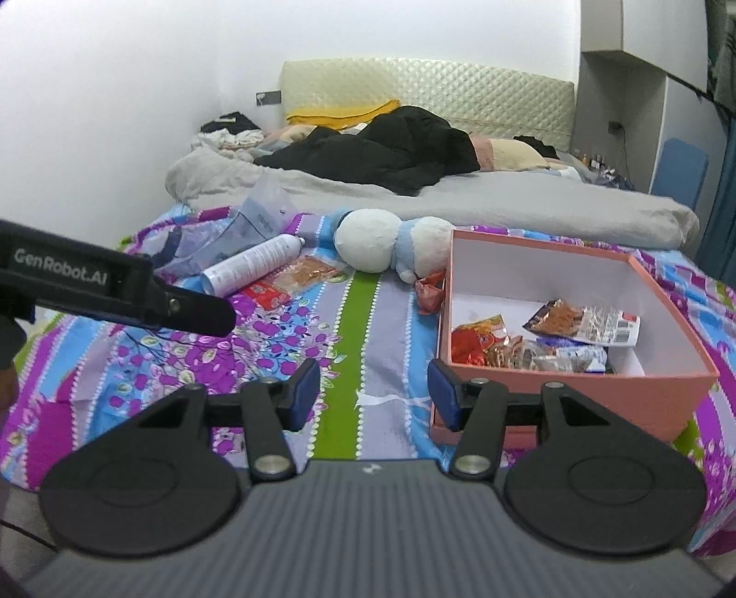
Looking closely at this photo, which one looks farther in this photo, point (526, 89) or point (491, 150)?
point (526, 89)

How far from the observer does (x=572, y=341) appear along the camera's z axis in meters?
0.435

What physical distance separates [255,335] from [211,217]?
445mm

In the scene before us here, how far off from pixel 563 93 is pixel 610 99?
1.243 ft

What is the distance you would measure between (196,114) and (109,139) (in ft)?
2.382

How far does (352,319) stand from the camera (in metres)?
0.518

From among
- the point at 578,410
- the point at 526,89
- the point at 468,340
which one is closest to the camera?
the point at 578,410

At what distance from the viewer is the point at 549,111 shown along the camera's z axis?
5.546ft

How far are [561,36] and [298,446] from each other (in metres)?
2.455

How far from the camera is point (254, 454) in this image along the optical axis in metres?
0.060

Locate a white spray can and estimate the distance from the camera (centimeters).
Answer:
[255, 265], 59.0 centimeters

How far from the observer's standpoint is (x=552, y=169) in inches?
45.87

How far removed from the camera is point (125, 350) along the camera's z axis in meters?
0.386

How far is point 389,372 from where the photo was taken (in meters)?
0.413

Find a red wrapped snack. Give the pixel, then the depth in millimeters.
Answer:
[430, 292], 493 millimeters

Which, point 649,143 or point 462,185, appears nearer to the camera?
point 462,185

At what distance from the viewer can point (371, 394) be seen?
1.278ft

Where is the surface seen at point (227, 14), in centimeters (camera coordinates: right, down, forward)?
(-96.2, -181.0, 157.5)

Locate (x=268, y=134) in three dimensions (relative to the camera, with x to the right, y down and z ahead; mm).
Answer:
(-646, -950, 1911)

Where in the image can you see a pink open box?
(575,384)
